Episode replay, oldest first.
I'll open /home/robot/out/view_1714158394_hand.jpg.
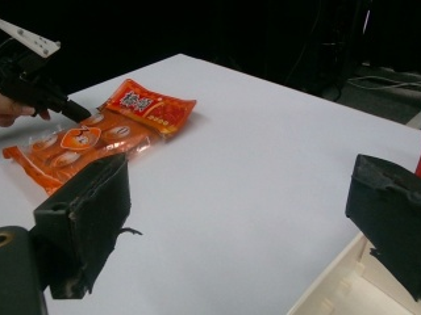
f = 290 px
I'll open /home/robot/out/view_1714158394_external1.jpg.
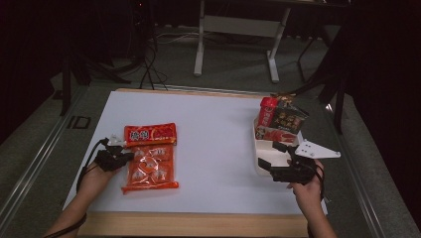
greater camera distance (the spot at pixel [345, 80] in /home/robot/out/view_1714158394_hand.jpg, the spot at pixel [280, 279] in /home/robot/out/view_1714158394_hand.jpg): The spot at pixel [345, 80] in /home/robot/out/view_1714158394_hand.jpg
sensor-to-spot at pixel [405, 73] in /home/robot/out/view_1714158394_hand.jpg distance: 1.93 metres
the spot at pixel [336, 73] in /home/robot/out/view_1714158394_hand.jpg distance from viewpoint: 1.77 metres
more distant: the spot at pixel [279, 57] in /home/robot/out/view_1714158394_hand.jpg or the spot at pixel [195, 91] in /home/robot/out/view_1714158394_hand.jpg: The spot at pixel [279, 57] in /home/robot/out/view_1714158394_hand.jpg
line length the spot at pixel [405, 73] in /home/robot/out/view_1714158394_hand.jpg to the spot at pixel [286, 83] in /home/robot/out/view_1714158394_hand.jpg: 0.94 metres
